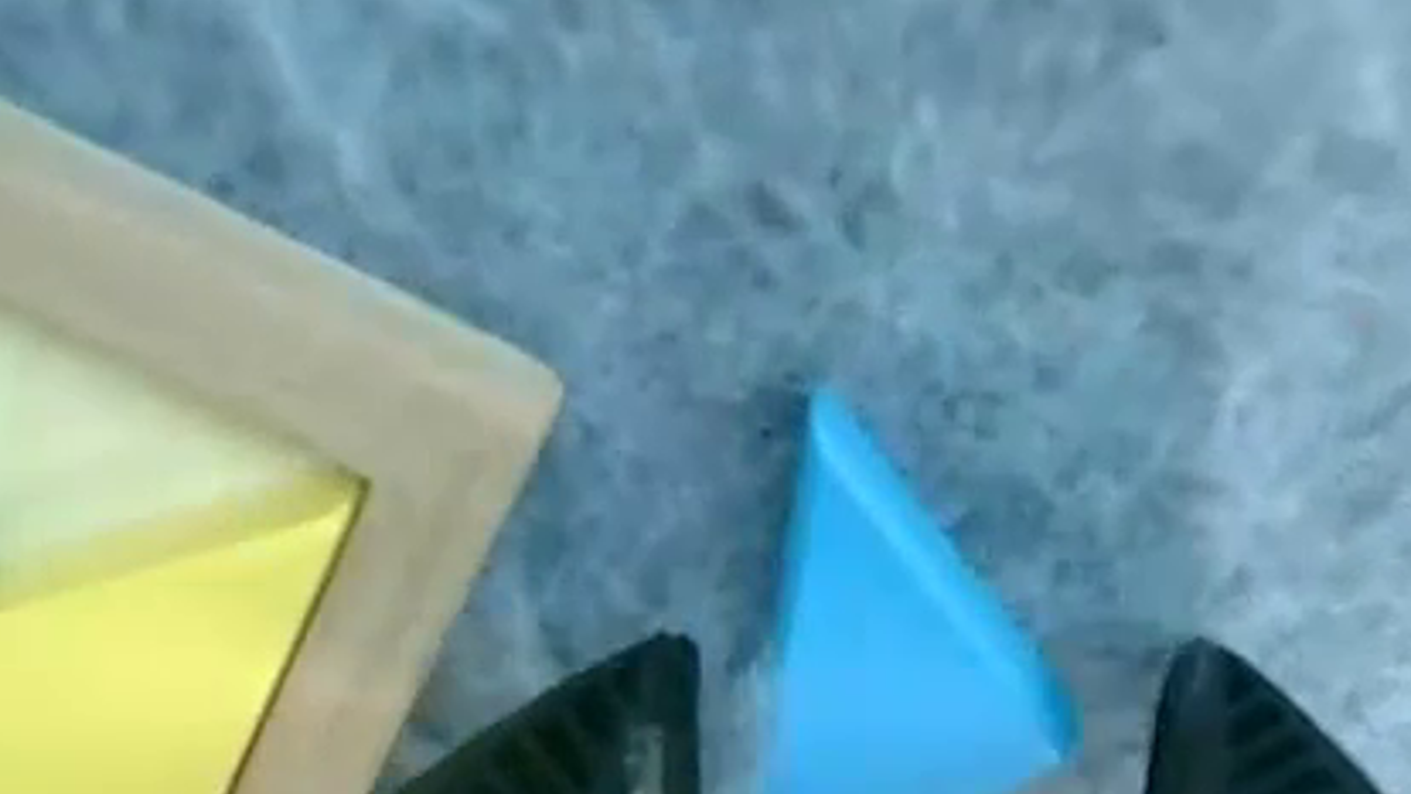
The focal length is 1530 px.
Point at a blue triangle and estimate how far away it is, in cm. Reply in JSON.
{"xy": [918, 703], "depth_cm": 11.4}
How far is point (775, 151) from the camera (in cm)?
10.9
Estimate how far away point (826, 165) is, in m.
0.109
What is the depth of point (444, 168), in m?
0.110
